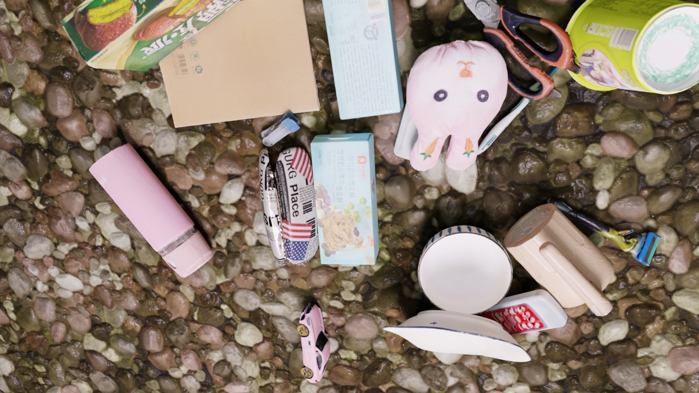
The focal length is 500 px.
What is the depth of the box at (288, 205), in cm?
67.7
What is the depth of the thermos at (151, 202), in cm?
71.7
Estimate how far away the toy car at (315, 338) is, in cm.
74.1
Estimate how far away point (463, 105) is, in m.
0.557
